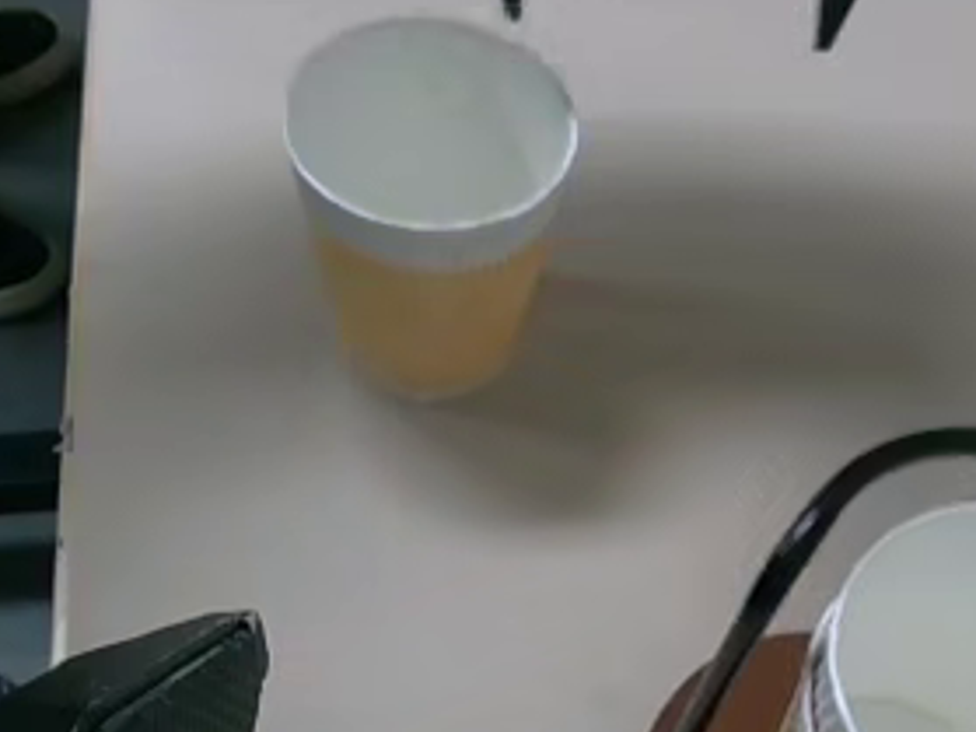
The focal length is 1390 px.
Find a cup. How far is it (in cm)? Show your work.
Pixel: (432, 134)
Endpoints: (361, 367), (462, 24)
Size in pixels = sqrt((462 - 361)**2 + (367 - 24)**2) = 358 px
Real size ~ 9.3 cm
Distance = focal length * real size / size in pixels = 1390 * 9.3 / 358 = 36.1 cm
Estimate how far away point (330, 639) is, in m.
0.362
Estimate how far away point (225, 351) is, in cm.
40.0
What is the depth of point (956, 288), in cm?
44.3
